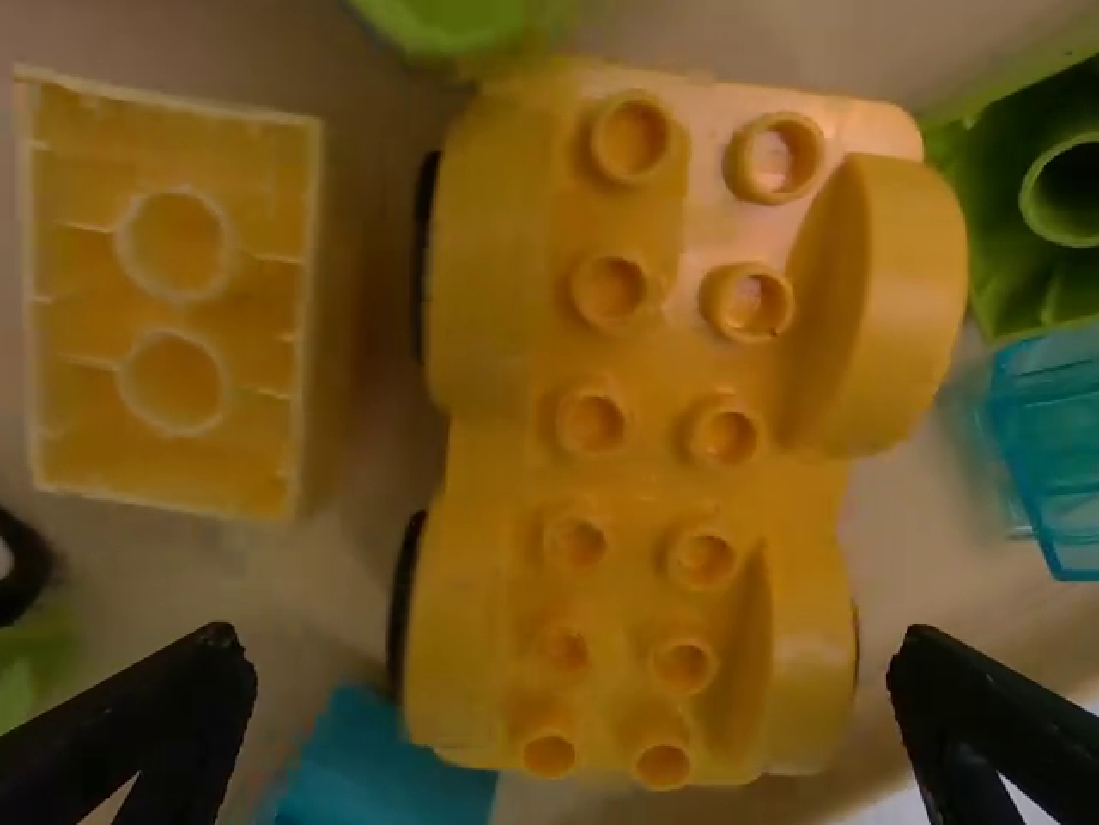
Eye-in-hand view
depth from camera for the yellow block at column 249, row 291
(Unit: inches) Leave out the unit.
3.1

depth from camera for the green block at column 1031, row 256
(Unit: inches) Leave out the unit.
3.5

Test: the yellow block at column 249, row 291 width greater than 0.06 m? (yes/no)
No.

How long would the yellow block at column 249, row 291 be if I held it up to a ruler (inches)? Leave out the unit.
1.9

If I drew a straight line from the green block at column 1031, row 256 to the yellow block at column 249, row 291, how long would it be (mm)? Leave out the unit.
101

